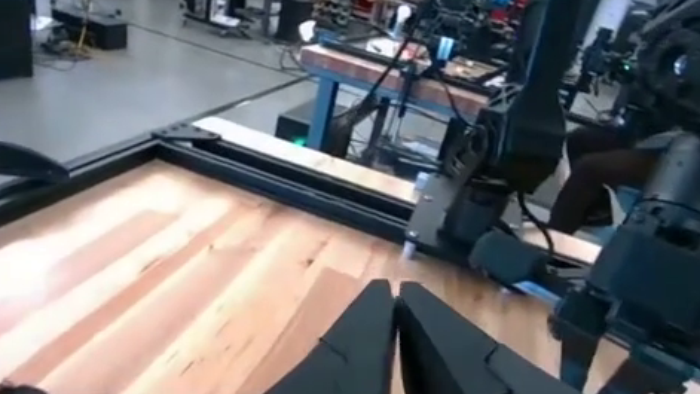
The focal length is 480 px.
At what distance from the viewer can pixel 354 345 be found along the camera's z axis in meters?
0.071

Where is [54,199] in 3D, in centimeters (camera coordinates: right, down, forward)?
(-25.8, 0.3, 42.3)

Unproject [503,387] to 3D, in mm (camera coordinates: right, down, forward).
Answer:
(20, 24, 60)

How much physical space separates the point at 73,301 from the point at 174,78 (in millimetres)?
3700

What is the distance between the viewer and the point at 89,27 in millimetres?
3808

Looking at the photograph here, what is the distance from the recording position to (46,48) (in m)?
3.624

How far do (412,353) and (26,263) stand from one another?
0.357m

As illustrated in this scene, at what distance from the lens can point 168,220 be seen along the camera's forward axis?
0.441m

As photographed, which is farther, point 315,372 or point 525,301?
point 525,301

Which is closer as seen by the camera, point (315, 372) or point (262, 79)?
point (315, 372)

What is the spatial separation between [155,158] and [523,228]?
427mm

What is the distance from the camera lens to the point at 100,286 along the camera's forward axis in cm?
34.4

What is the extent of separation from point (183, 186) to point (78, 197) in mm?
98

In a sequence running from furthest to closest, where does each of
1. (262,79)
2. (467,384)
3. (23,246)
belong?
(262,79) > (23,246) > (467,384)

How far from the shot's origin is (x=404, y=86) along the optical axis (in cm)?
137.2

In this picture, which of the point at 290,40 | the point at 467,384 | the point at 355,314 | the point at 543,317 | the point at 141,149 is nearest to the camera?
the point at 467,384

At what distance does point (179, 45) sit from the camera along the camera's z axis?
458.7cm

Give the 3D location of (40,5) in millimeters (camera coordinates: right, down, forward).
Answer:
(-2327, -1442, 3716)

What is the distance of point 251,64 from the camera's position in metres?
4.505

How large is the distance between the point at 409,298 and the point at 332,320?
0.285 metres

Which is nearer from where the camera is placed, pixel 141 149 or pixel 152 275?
pixel 152 275

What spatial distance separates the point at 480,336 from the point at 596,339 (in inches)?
8.88

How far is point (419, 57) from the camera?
147.5 centimetres
